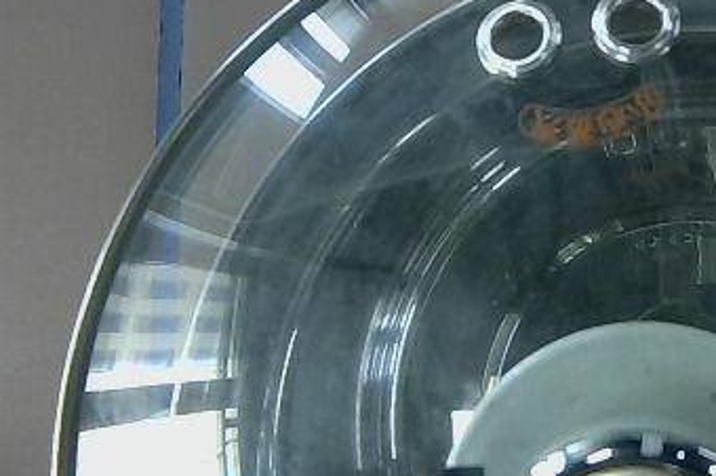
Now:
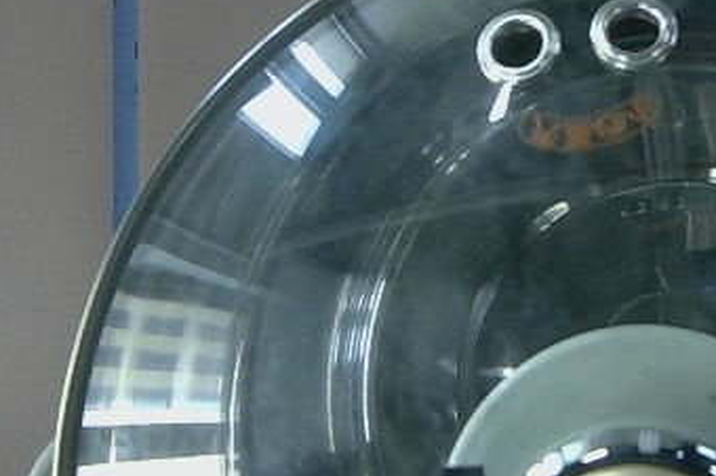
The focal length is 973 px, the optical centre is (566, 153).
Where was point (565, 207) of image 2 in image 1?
[586, 241]
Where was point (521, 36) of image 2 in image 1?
moved
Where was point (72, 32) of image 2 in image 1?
[119, 59]
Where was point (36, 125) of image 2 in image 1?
[81, 146]
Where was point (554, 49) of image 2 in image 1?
moved
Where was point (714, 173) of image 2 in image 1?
out of view
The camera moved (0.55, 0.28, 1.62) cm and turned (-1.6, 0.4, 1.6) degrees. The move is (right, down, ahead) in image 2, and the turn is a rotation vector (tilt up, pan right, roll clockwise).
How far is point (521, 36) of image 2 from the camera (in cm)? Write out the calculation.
Match in image 1: it moved, so can't triangulate
Depth ≈ 23.6 cm
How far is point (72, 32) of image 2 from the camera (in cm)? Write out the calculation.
Match in image 1: (119, 59)
Lens distortion: small
With the camera's turn undone = (119, 59) rotated by (1.6, -0.4, -1.6) degrees = (107, 44)
Parallax in x = 107 - 72 = 35 px
Pixels from centre = 107 - 566 = -459 px
Depth = (focal length * move right - pixels from centre * move ahead) / parallax = (973 * 0.55 - (-459) * 1.62) / 35 = (535.15 - (-743.58)) / 35 = 1278.73 / 35 = 36.5 cm
